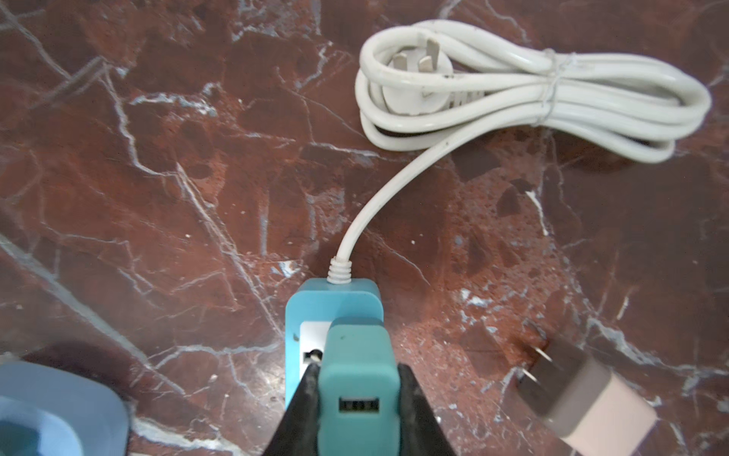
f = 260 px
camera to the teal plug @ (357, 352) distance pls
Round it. 0.09 metres
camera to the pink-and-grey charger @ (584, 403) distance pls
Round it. 0.13 metres
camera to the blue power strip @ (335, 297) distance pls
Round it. 0.13 metres
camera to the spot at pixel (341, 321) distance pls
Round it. 0.12 metres
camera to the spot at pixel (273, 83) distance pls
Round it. 0.16 metres
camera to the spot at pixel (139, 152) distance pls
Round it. 0.16 metres
